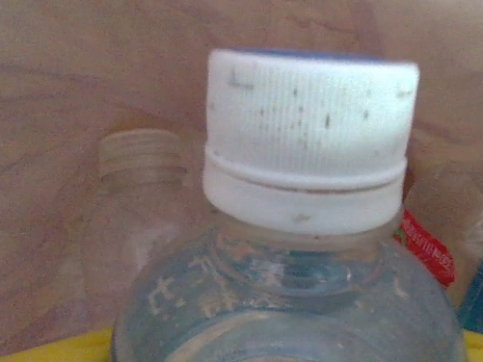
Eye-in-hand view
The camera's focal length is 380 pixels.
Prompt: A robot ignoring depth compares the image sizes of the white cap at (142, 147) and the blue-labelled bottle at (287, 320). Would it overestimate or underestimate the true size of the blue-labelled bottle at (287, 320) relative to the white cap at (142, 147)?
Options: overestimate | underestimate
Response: overestimate

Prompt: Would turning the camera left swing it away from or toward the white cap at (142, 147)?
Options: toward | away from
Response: toward

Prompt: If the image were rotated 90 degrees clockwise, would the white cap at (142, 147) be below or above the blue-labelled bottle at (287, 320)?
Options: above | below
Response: above

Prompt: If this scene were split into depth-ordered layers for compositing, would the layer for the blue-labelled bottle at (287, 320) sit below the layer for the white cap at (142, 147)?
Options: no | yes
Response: no

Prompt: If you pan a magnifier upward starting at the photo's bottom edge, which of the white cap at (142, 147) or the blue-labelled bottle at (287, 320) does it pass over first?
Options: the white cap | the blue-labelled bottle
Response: the blue-labelled bottle

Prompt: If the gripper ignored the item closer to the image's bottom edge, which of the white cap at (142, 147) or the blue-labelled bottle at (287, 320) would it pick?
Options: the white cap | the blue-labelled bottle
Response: the white cap

